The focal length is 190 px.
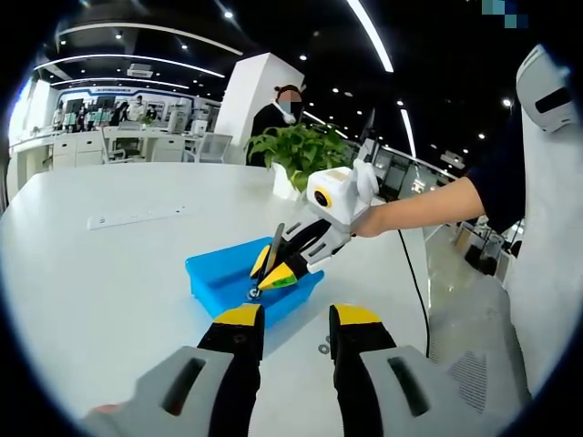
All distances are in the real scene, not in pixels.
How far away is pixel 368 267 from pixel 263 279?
0.312m

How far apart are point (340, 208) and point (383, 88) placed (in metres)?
3.889

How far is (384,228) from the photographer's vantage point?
10.62 inches

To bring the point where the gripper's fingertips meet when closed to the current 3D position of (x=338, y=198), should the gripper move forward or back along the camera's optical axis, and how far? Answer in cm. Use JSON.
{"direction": "forward", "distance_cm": 9.3}

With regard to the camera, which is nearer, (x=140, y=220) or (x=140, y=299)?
(x=140, y=299)

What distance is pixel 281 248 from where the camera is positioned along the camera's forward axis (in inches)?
9.91

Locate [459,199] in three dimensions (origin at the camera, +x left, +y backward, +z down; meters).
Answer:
(-0.251, -0.214, -0.031)

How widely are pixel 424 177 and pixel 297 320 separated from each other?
20.051 ft

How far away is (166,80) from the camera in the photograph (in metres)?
3.541

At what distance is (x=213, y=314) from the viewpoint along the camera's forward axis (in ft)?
0.618

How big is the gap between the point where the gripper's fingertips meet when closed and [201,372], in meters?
0.082

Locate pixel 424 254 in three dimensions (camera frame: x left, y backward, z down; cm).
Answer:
(-53.3, -66.2, 14.3)

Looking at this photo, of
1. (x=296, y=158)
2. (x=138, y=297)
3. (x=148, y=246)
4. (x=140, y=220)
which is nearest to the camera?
(x=138, y=297)

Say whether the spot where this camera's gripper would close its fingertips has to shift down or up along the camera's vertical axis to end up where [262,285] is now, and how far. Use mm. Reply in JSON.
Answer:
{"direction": "down", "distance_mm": 22}

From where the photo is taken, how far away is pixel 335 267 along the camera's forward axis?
1.338ft

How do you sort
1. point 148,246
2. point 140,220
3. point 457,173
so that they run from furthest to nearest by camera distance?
point 457,173, point 140,220, point 148,246

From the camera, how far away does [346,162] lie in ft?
2.296

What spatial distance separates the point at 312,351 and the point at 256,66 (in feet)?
12.179

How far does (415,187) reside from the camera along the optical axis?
16.188 ft

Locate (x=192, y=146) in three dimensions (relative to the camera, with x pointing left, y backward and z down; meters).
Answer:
(1.697, -2.695, -1.222)

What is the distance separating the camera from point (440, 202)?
0.232 metres

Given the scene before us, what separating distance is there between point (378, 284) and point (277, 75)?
359.8 cm

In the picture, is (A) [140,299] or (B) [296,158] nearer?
(A) [140,299]

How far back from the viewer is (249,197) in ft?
2.206

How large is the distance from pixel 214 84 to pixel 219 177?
210.70 inches

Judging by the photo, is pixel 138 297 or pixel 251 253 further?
pixel 251 253

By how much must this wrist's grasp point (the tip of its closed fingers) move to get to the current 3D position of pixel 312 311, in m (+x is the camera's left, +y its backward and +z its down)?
(-0.023, -0.153, 0.081)
